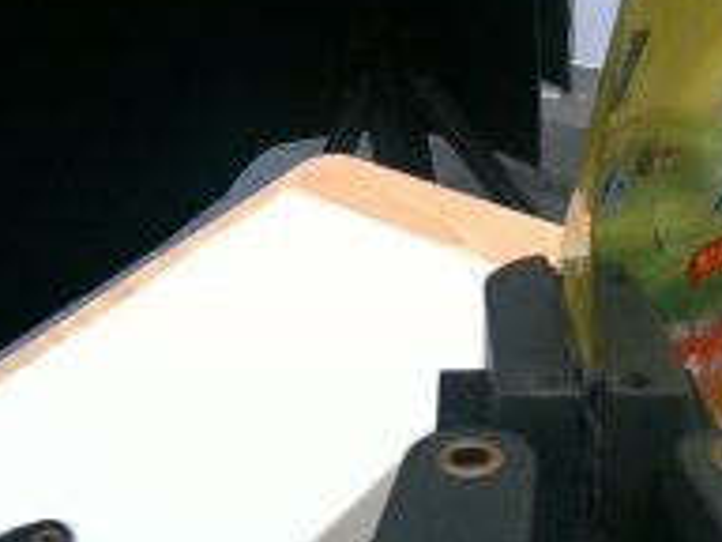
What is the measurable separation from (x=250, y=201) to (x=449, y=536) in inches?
17.47

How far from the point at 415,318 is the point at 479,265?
0.157ft

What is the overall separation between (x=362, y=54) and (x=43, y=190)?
1.799 feet

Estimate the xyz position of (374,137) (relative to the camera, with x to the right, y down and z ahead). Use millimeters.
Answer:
(28, -238, 1471)

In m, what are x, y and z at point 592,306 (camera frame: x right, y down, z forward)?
(0.027, 0.004, 0.094)

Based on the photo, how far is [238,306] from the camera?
415 mm

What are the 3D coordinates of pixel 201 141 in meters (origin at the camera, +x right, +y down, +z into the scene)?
(-0.246, -0.205, 1.345)

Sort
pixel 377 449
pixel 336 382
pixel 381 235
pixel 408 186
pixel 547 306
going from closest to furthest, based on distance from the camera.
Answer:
pixel 547 306 < pixel 377 449 < pixel 336 382 < pixel 381 235 < pixel 408 186

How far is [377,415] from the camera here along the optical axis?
338 millimetres

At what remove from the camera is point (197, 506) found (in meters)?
0.323

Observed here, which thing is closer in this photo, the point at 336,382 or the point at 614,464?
the point at 614,464

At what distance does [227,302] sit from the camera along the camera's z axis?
0.420 metres

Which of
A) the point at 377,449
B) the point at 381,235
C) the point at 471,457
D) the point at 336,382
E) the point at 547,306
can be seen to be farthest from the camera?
the point at 381,235

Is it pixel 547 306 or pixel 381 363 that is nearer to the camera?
pixel 547 306

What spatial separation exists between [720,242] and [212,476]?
266mm

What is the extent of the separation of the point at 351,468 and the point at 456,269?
126 millimetres

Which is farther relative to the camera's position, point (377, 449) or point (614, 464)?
point (377, 449)

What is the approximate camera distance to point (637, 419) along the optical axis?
7.7cm

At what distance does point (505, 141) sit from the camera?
1405 mm

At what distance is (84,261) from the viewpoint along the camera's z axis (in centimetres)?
128.2

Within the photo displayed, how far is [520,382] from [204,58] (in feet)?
4.174

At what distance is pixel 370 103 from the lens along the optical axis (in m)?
1.432

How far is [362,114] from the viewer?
4.719ft
